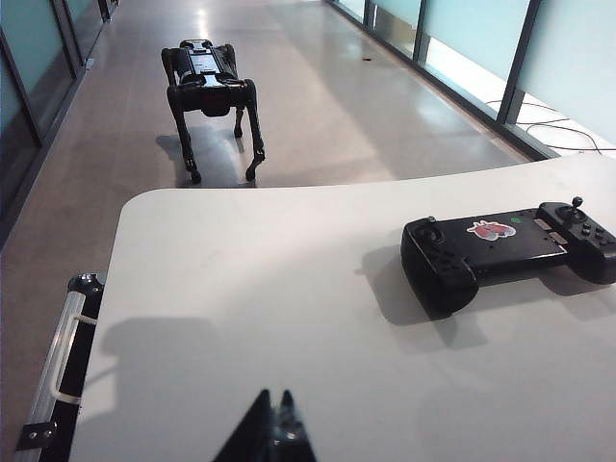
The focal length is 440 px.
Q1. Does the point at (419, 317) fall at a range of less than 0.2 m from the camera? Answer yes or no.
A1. No

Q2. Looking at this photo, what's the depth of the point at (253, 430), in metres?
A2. 0.087 m

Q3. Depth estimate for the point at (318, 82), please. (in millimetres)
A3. 2993 mm

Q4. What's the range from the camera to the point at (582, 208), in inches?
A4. 22.3 in

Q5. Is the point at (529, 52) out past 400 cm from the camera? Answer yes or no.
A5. No

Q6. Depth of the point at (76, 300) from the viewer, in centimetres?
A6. 67.5 cm

